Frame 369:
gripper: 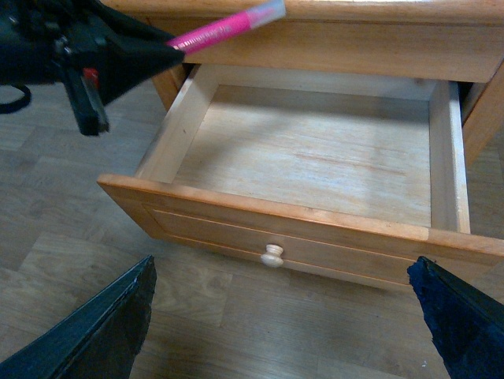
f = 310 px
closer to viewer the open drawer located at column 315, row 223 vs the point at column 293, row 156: the open drawer located at column 315, row 223
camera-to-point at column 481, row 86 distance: 0.321 m
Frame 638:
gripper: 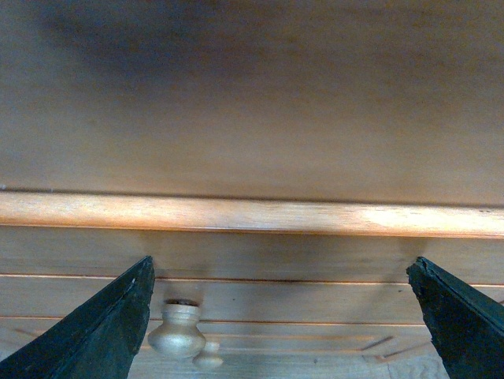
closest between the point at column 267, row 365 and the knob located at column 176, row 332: the knob located at column 176, row 332
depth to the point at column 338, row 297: 0.123 m
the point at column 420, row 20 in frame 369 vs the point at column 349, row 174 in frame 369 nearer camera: the point at column 420, row 20 in frame 369
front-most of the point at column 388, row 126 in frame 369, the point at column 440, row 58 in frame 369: the point at column 440, row 58 in frame 369
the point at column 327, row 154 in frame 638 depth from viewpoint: 0.064 m
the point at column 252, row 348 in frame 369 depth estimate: 0.581 m
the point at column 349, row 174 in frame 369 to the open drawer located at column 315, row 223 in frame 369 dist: 0.163 m
